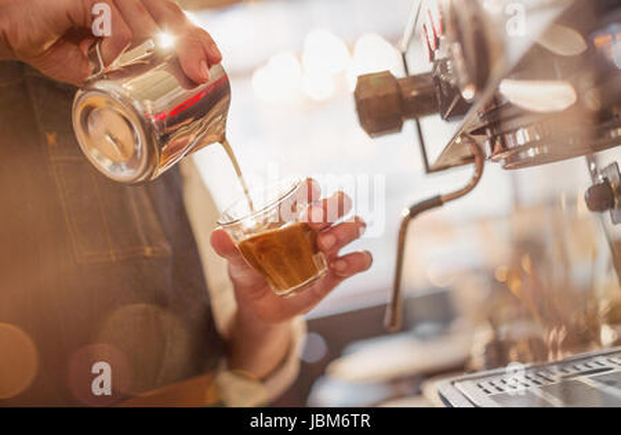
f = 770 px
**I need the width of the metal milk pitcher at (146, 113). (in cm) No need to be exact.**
Looks like 8 cm.

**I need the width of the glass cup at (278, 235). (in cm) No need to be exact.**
Looks like 5 cm.

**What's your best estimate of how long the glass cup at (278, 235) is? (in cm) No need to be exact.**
I'd put the glass cup at (278, 235) at 8 cm.

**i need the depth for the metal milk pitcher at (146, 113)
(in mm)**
Approximately 457 mm.

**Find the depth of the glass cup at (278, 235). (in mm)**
It's roughly 525 mm from the lens.

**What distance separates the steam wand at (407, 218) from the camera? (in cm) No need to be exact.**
The depth is 55 cm.

